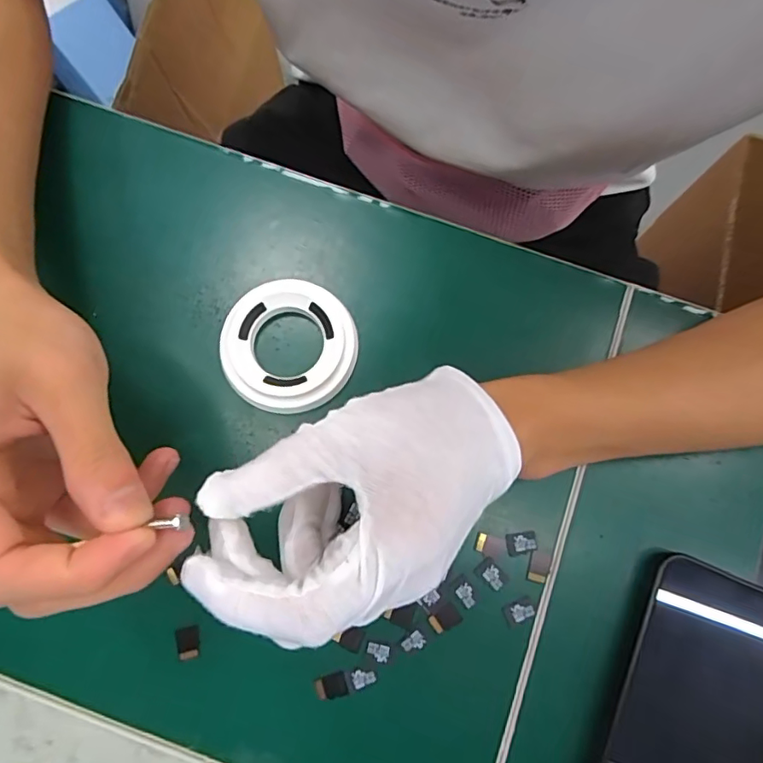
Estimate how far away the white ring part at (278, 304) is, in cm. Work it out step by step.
Edge pixels: (218, 344), (359, 344)
Real size: about 7.5 cm
Apparent size = 359 - 218 = 141 px
Focal length: about 530 px
Depth = focal length * real size / apparent size = 530 * 7.5 / 141 = 28.2 cm
